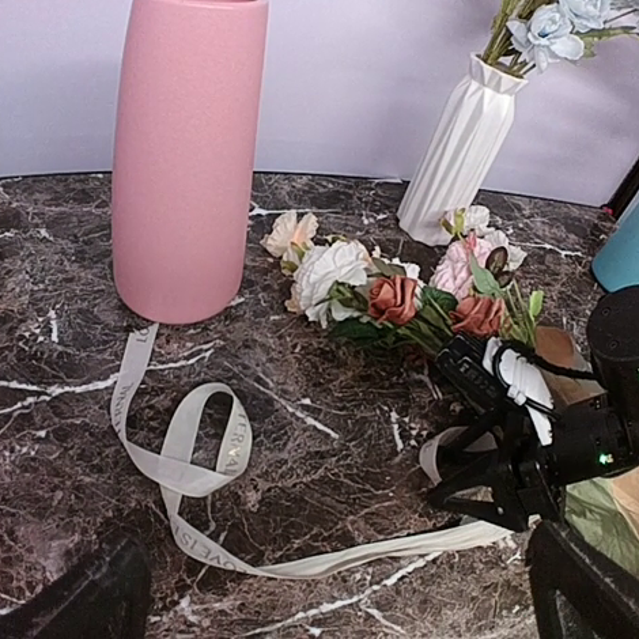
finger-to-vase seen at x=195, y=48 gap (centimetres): 27
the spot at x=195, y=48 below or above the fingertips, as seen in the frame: above
